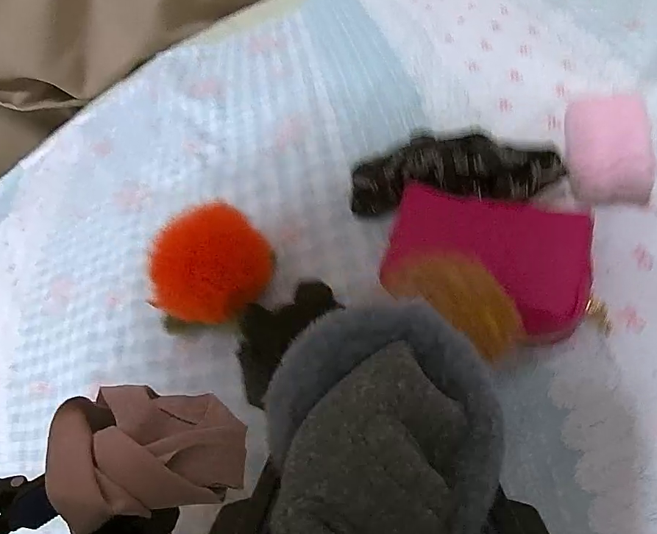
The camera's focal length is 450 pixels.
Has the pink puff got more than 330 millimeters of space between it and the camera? No
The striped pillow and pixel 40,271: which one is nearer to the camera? I can't tell, because I don't see any striped pillow.
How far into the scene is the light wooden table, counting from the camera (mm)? There isn't a light wooden table in this view.
